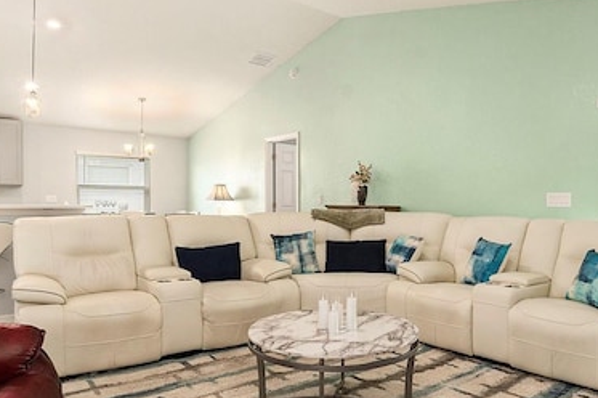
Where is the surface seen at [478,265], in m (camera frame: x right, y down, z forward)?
(1.46, 0.54, 3.79)

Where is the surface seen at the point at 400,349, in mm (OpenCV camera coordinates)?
(523, 765, 2440)

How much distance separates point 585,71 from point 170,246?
3.77 metres

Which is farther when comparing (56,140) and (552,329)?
(56,140)

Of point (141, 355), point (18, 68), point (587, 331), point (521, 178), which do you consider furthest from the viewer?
point (18, 68)

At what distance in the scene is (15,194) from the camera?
8267mm

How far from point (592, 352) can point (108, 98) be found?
7035 millimetres

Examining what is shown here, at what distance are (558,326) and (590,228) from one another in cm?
94

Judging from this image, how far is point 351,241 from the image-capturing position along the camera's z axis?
15.5 feet

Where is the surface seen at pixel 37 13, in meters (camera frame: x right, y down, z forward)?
(-2.59, -1.87, 5.39)

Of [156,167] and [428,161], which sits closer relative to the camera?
[428,161]

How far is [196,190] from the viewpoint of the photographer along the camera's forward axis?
31.0 feet

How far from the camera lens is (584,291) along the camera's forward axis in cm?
302

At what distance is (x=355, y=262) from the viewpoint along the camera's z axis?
4.55 meters

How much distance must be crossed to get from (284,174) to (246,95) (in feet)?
4.62

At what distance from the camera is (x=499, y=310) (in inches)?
126

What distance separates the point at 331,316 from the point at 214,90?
561cm

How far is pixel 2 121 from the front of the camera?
7.98m

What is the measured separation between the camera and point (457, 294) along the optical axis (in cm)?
355

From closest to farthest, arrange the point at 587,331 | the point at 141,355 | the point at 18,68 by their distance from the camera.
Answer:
the point at 587,331 < the point at 141,355 < the point at 18,68

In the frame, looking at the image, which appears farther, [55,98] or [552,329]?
[55,98]

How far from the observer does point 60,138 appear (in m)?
8.57

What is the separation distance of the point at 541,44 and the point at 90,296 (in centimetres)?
414
